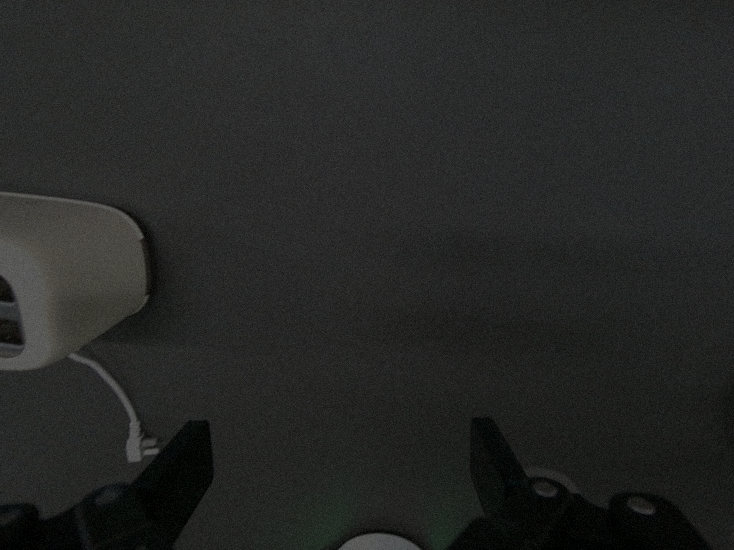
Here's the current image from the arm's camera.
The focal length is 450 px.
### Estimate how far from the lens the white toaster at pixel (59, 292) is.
Approx. 15.0 in

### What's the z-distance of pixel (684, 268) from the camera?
Approx. 18.4 in

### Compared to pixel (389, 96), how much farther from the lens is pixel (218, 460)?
Approx. 7.0 in

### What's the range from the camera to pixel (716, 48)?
Approx. 15.7 in

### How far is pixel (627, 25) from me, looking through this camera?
Approx. 15.7 in

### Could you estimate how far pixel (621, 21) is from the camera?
Approx. 15.7 in

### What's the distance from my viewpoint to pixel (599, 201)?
Approx. 17.8 in

